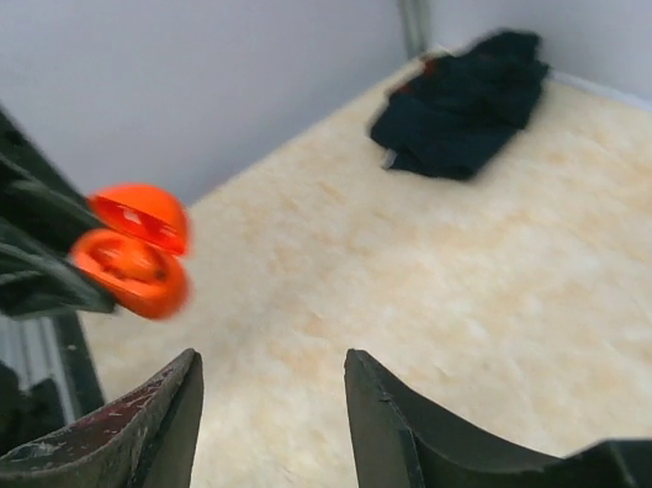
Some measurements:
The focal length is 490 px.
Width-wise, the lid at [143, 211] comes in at 0.020 metres.
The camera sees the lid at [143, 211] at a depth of 0.173 metres.
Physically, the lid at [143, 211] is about 0.038 metres in length.
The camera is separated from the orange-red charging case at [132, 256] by 0.175 metres.
